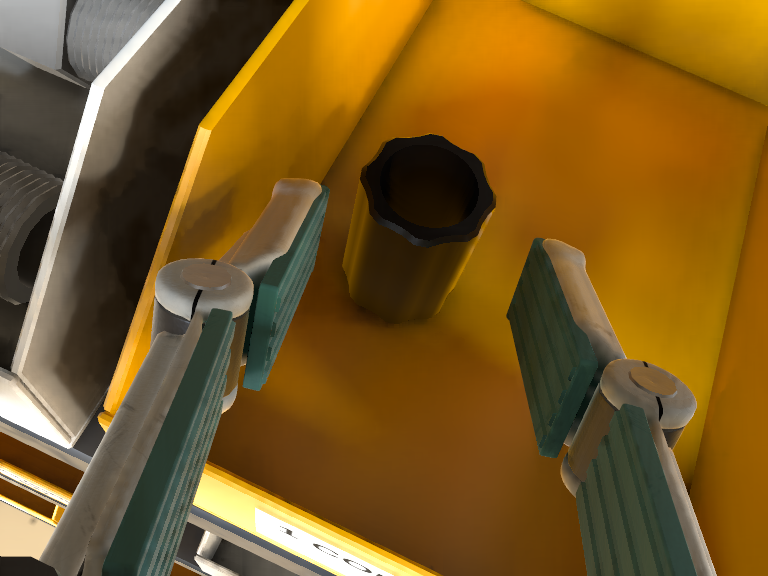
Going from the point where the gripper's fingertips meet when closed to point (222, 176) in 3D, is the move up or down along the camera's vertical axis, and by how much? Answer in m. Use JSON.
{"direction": "up", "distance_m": 0.026}

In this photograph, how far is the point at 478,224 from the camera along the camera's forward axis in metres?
0.21

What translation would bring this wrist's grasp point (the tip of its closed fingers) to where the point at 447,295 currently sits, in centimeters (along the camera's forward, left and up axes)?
(9.1, -1.5, -0.4)

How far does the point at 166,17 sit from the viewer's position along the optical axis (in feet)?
0.54

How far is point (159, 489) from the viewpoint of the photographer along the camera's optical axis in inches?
3.29

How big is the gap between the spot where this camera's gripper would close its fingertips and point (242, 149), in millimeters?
54

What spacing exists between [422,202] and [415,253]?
4.3 centimetres

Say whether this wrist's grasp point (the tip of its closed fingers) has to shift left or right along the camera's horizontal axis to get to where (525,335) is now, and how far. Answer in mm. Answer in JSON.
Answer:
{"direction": "right", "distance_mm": 25}

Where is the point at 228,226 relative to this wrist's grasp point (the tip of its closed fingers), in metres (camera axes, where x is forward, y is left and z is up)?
(0.019, 0.050, 0.015)

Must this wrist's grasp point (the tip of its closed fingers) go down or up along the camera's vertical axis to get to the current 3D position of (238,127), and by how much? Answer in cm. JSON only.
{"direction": "up", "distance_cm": 3.6}

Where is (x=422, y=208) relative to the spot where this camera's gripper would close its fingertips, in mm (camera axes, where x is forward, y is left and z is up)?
(79, -5, 27)

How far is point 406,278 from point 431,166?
0.04 metres

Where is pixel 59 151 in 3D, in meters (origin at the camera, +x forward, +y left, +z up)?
(0.267, 0.121, 0.051)

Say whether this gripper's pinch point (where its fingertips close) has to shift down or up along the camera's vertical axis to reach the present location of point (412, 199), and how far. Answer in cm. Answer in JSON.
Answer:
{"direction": "up", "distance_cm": 3.0}

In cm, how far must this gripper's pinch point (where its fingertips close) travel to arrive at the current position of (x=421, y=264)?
4.3

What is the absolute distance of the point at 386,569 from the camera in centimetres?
17.2

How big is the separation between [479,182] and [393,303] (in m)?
0.05

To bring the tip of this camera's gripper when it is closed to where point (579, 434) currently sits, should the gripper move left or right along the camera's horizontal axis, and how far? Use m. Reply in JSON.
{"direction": "right", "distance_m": 0.029}

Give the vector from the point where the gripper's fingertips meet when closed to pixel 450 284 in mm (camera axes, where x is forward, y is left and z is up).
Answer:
(64, -13, 0)

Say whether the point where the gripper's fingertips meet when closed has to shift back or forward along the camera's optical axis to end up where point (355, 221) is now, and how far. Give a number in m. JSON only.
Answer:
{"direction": "forward", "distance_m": 0.058}
